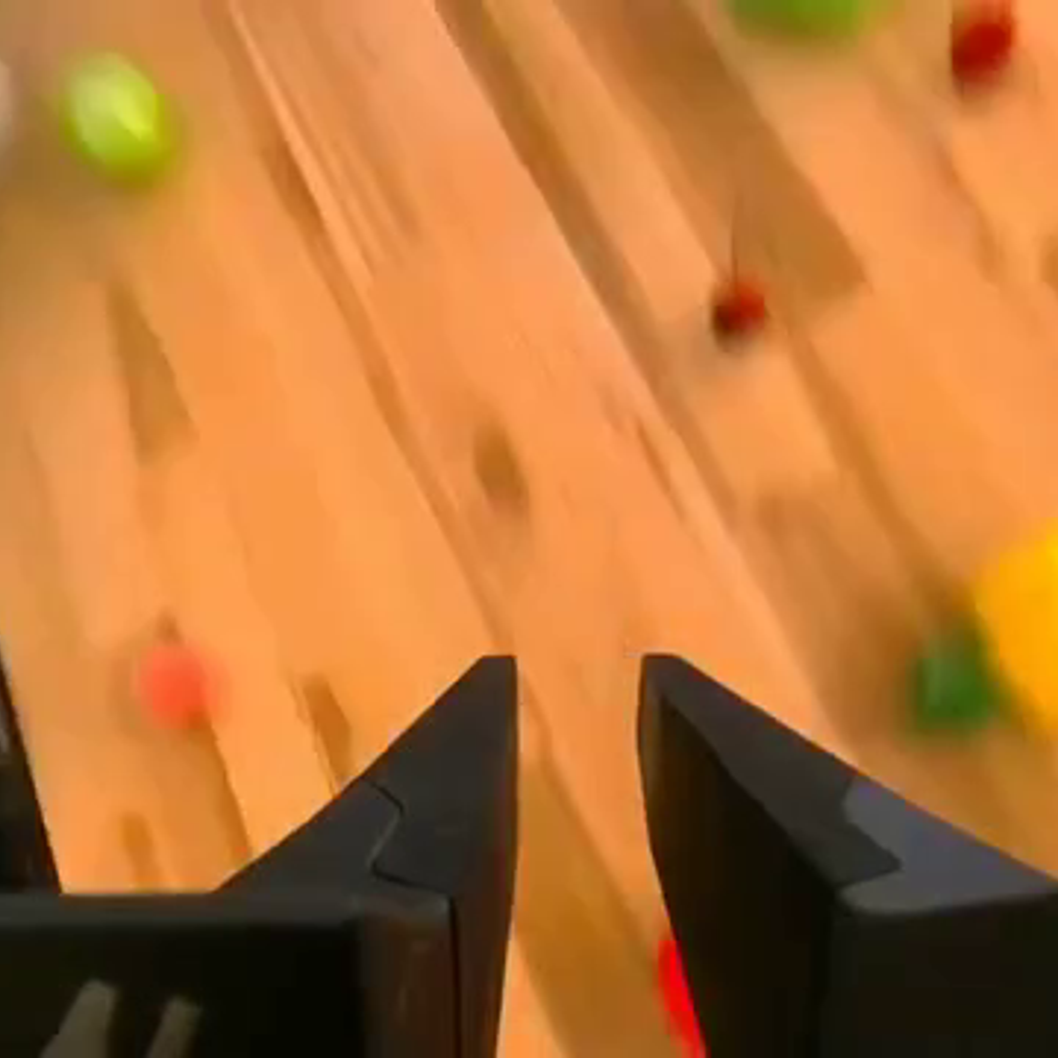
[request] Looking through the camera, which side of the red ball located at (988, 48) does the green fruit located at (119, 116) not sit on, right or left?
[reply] right
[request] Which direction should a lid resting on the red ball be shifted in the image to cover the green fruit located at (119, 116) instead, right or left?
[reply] left
